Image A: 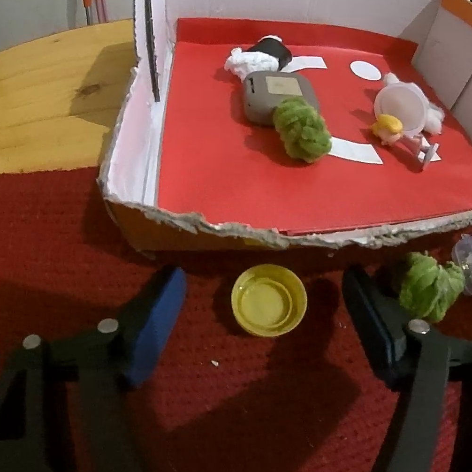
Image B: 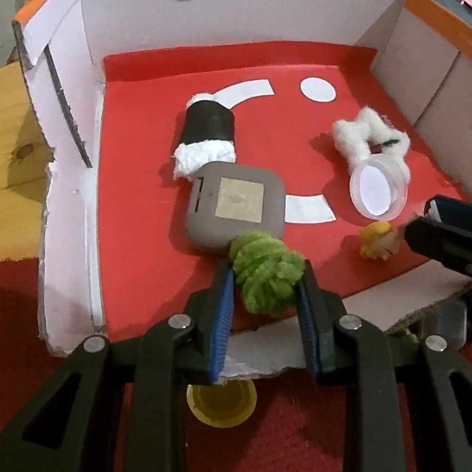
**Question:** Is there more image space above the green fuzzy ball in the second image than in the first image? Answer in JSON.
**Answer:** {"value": "yes"}

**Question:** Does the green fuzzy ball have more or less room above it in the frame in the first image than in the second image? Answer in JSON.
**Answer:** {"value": "less"}

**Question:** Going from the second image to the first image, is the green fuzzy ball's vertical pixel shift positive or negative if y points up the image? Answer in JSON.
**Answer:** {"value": "positive"}

